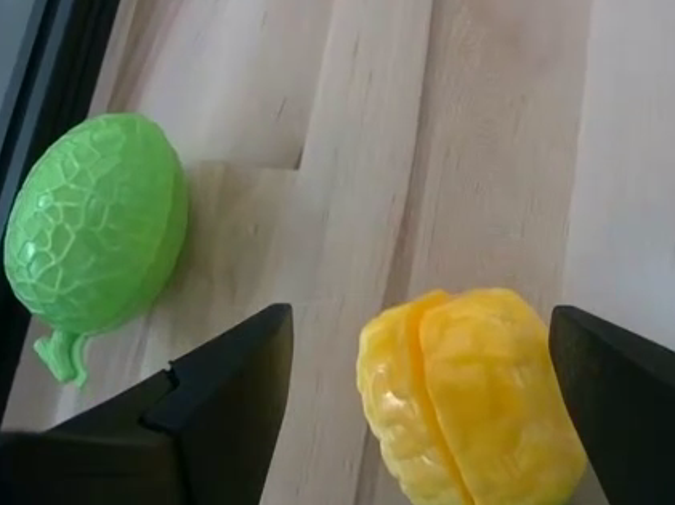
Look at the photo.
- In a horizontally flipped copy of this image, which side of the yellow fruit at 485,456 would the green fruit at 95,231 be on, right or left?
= right
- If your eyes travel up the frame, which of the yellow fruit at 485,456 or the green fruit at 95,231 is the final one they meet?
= the green fruit
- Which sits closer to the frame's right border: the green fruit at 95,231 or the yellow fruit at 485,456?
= the yellow fruit
